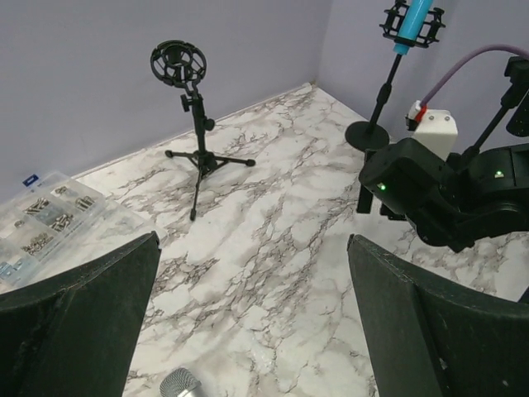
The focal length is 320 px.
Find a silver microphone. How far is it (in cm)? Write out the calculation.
Position in the image: (180, 384)
Edges: (161, 382), (200, 382)
Span in pixels = 200 - 161 = 39 px
True span ~ 4.8 cm
Distance from the camera = focal length * true span / span in pixels = 320 * 4.8 / 39 = 39.4 cm
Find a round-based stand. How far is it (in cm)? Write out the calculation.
Position in the image: (362, 140)
Edges: (345, 136), (388, 136)
Span in pixels = 388 - 345 = 43 px
True span ~ 11.0 cm
Distance from the camera = focal length * true span / span in pixels = 320 * 11.0 / 43 = 81.9 cm
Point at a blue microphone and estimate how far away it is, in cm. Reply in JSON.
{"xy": [417, 16], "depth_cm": 53.3}
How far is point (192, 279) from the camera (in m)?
0.538
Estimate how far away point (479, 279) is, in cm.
58.3
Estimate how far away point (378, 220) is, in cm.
65.1
